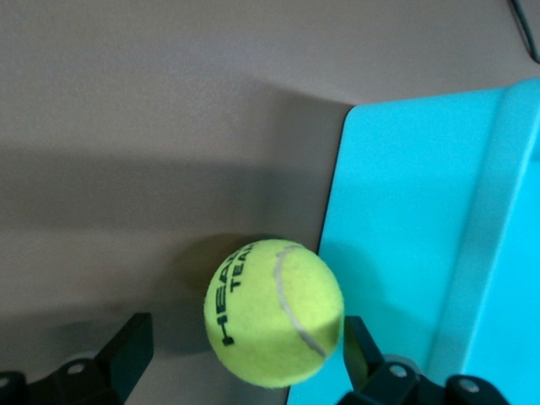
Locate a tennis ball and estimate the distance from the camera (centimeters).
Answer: (273,312), 13 centimetres
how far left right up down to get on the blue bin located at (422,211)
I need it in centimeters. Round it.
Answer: The planar move that aligns the end effector with the blue bin located at (422,211) is 8 centimetres to the right and 6 centimetres up.
